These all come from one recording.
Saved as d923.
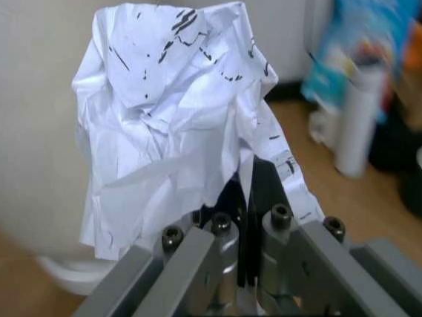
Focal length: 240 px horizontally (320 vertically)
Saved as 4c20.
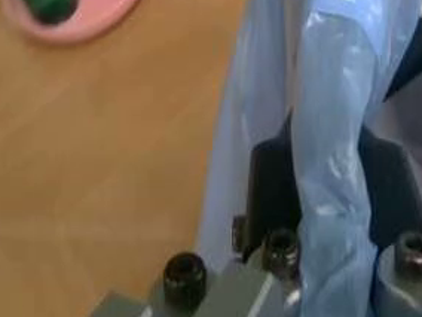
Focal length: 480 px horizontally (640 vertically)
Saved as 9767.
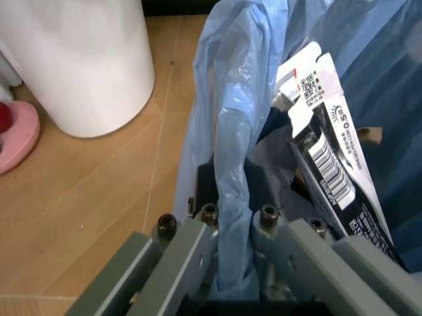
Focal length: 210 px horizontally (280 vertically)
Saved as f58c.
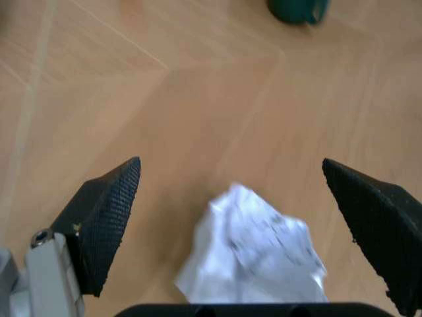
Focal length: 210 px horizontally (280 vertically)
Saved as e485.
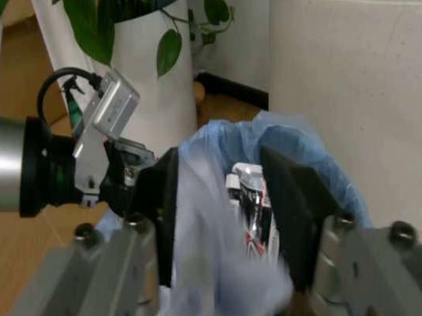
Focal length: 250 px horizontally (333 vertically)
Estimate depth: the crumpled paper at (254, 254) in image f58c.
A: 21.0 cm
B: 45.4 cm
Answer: A: 21.0 cm
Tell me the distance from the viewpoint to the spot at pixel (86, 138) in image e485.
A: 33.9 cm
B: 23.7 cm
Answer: B: 23.7 cm
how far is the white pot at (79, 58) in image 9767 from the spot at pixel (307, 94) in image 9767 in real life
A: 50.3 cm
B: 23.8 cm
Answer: A: 50.3 cm
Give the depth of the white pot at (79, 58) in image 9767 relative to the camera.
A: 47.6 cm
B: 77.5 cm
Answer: A: 47.6 cm
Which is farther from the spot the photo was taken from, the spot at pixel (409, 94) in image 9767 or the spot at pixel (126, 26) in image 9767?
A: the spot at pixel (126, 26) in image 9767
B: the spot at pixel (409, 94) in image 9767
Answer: A: the spot at pixel (126, 26) in image 9767
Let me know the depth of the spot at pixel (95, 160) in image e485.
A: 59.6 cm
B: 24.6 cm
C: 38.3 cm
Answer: B: 24.6 cm
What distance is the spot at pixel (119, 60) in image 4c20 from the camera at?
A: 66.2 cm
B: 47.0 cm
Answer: A: 66.2 cm
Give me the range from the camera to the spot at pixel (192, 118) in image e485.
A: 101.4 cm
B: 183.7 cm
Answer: A: 101.4 cm
